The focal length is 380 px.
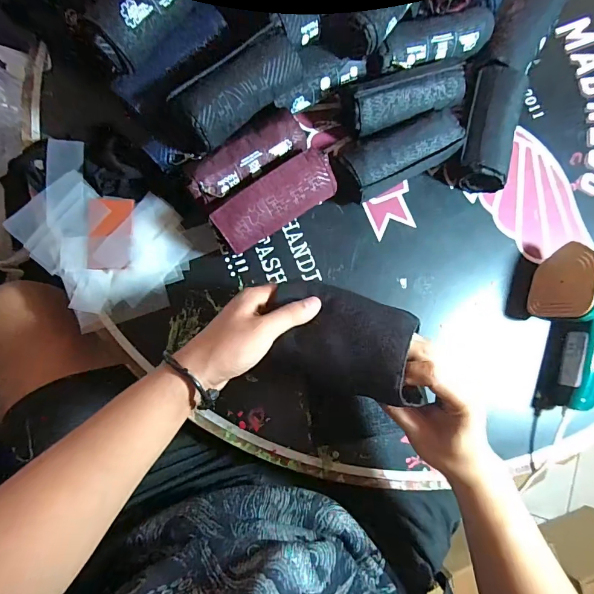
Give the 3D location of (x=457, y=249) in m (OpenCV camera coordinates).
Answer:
(0.209, -0.062, 0.490)

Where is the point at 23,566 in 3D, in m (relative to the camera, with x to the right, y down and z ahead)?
(-0.187, 0.184, 0.258)

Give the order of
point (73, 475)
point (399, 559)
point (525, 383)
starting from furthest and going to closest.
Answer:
1. point (525, 383)
2. point (399, 559)
3. point (73, 475)

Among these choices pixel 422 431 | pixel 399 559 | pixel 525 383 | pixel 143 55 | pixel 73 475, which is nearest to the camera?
pixel 73 475

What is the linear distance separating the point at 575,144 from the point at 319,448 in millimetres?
536

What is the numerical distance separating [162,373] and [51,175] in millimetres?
304

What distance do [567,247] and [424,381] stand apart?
305 millimetres

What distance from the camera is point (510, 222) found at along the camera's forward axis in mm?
498

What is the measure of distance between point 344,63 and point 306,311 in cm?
33.4

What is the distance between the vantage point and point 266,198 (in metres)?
0.421

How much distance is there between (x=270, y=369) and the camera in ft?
1.475

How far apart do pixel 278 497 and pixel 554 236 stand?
47.1cm

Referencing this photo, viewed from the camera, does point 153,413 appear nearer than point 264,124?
Yes

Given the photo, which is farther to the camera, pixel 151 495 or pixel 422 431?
pixel 151 495

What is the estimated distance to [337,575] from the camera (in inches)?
12.66

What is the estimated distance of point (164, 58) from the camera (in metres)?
0.390

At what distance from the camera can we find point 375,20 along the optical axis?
405 millimetres

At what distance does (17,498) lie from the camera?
267 mm

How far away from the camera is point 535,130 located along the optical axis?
0.525 meters

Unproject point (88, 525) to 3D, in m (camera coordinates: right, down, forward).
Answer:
(-0.161, 0.176, 0.290)

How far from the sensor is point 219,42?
0.429 meters

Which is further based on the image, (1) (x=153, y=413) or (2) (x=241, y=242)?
(2) (x=241, y=242)

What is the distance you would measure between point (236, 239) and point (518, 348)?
37.2 centimetres
